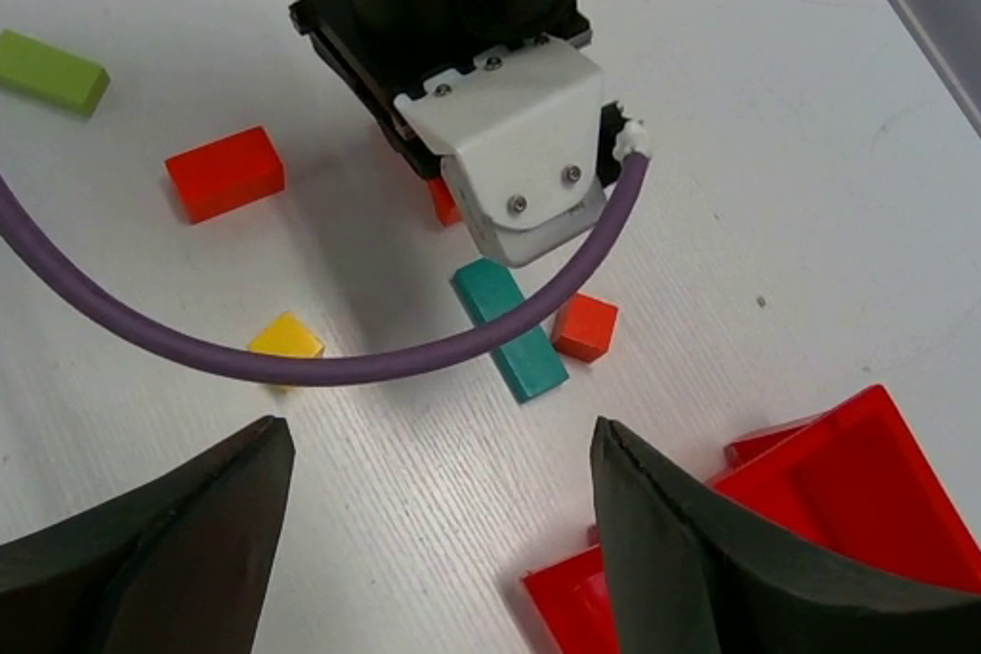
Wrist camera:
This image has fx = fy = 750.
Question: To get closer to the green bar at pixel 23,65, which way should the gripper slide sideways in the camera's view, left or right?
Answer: Left.

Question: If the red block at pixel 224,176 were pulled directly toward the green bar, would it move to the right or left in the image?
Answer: Left.

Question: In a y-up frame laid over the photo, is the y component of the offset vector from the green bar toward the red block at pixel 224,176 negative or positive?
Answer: Negative.

